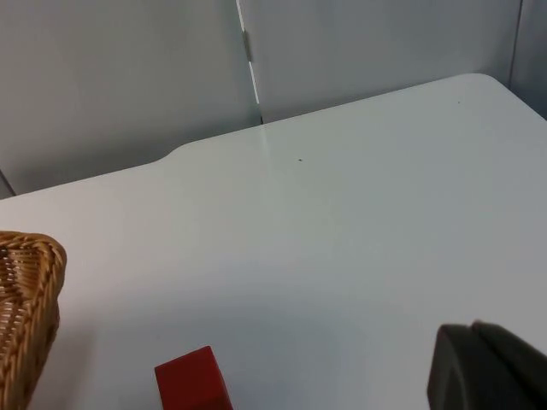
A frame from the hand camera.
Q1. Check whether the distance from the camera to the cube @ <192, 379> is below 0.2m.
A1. No

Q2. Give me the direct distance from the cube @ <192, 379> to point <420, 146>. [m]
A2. Approx. 0.446m

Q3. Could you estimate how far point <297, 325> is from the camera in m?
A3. Approx. 0.505m

